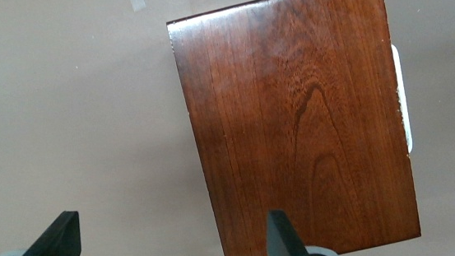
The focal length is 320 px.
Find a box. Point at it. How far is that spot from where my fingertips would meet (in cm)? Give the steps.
Where the fingertips would meet: at (174, 223), depth ≈ 16.4 cm
Box: at (298, 115), depth ≈ 39.2 cm
Forward = object depth - fingertip depth = 39.2 - 16.4 = 22.8 cm
Right of the fingertips ≈ 13.8 cm
Down from the fingertips ≈ -4.6 cm
Total distance = √(forward² + right² + down²) = √(22.8² + 13.8² + (-4.6)²) = 27.0 cm
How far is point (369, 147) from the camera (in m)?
0.396
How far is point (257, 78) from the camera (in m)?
0.386
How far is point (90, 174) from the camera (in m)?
0.626
